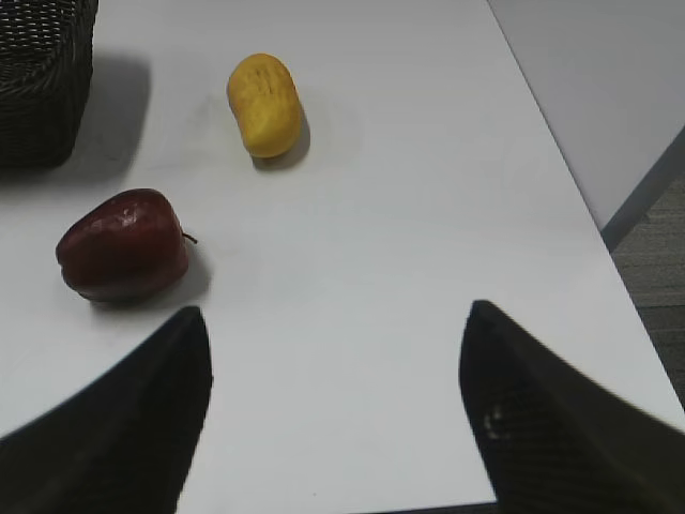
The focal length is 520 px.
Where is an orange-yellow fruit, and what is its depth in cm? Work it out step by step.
Pixel: (264, 104)
Opposite edges: (235, 115), (297, 93)
Size in pixels = √((297 − 235)² + (115 − 93)²) = 66 px
True size ≈ 5.9 cm
Depth = focal length × true size / size in pixels = 520 × 5.9 / 66 = 46.5 cm
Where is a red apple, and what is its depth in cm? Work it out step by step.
Pixel: (123, 244)
Opposite edges: (70, 286), (177, 219)
Size in pixels = √((177 − 70)² + (286 − 219)²) = 126 px
True size ≈ 8.3 cm
Depth = focal length × true size / size in pixels = 520 × 8.3 / 126 = 34.3 cm
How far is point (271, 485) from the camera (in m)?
0.315
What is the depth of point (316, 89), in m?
0.558
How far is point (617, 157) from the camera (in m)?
0.426
